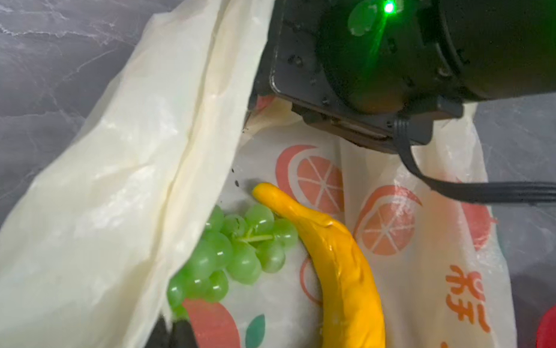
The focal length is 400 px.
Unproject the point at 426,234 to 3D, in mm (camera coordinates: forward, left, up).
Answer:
(250, -75, -28)

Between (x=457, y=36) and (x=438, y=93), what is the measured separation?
0.078 feet

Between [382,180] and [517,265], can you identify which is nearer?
[382,180]

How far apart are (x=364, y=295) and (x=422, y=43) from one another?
14.6cm

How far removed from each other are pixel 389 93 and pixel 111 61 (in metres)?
0.221

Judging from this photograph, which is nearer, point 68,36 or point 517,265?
point 68,36

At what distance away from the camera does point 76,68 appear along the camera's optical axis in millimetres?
278

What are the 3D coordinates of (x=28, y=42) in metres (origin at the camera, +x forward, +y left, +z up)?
(0.269, 0.193, 0.094)

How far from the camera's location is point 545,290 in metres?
0.374

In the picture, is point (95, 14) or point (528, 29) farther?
point (95, 14)

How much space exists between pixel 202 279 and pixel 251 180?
0.075 m

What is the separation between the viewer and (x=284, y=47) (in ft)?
0.576

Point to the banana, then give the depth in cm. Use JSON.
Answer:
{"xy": [343, 312], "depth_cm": 24.7}

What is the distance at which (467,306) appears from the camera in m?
0.228

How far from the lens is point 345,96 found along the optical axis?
0.184 m

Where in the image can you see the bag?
[95, 249]

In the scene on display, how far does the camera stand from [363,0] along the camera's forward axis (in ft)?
0.528

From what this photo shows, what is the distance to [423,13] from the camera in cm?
14.4

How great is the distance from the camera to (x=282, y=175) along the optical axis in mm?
293
